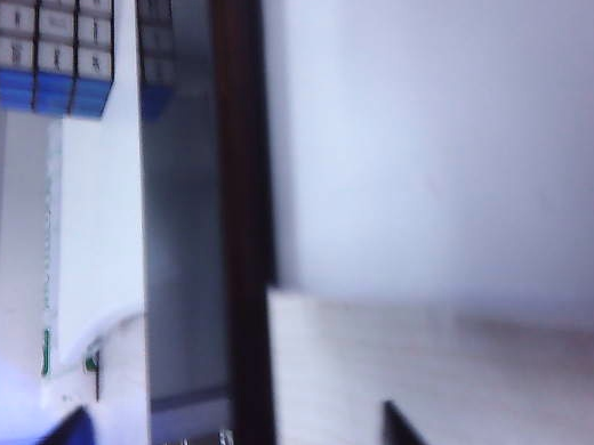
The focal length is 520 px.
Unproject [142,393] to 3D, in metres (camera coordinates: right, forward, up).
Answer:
(-0.132, 0.448, -0.146)

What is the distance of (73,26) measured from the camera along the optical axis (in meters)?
0.275

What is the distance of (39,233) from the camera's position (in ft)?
2.605

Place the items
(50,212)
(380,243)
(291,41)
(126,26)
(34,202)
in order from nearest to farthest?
(380,243)
(291,41)
(126,26)
(50,212)
(34,202)

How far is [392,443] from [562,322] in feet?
0.145

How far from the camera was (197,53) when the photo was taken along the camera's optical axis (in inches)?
4.25

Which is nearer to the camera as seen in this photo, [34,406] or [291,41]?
[291,41]

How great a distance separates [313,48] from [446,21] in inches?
1.23

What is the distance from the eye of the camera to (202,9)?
10.4cm

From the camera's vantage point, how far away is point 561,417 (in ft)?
0.347

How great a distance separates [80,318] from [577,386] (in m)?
0.390

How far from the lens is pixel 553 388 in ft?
0.353

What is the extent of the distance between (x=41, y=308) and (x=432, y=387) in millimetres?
765

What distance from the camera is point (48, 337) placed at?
26.07 inches

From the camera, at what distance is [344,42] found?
0.255 ft

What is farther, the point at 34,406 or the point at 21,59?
the point at 34,406

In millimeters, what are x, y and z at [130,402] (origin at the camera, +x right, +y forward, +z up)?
(-155, 487, -167)

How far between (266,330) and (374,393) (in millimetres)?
80

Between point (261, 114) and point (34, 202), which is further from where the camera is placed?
point (34, 202)

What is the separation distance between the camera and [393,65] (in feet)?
0.221

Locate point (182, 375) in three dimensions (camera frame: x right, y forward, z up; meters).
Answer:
(-0.026, 0.119, -0.035)

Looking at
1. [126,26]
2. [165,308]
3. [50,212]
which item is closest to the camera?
[165,308]
